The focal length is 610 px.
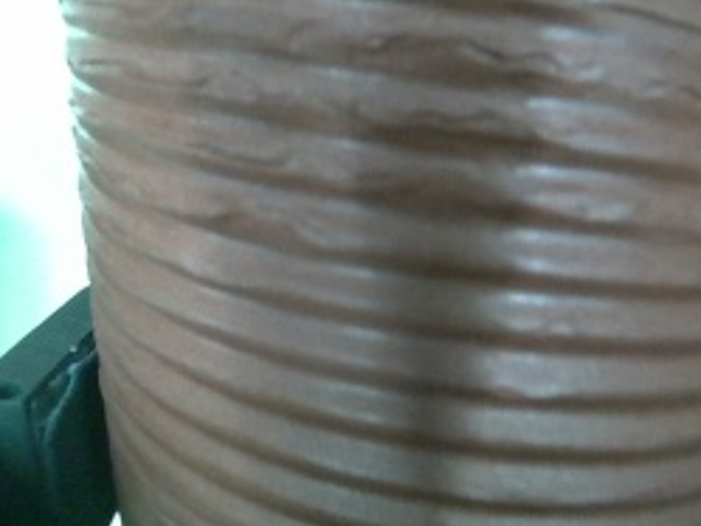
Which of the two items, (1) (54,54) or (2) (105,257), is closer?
(2) (105,257)

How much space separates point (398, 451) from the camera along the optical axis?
0.159ft

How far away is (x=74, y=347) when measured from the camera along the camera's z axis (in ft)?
0.237

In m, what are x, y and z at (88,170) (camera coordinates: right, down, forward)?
(-0.025, -0.009, 0.060)

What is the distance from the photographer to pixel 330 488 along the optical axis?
5.0cm

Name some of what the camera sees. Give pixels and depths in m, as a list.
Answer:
- ribbed wall [426,274]: 0.046 m

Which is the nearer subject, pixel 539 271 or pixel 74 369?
pixel 539 271

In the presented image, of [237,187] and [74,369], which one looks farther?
[74,369]

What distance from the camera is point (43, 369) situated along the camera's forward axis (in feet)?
0.223

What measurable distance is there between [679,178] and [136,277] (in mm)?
47

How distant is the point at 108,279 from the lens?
0.197 feet

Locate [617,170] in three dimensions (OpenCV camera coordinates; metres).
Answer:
(0.020, -0.007, 0.046)

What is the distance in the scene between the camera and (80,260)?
17.2 cm

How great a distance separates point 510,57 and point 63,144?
166mm

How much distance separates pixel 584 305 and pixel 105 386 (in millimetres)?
50

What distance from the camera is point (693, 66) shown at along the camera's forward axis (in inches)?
1.85

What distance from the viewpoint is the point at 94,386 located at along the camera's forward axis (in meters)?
0.072

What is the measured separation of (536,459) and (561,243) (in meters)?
0.017
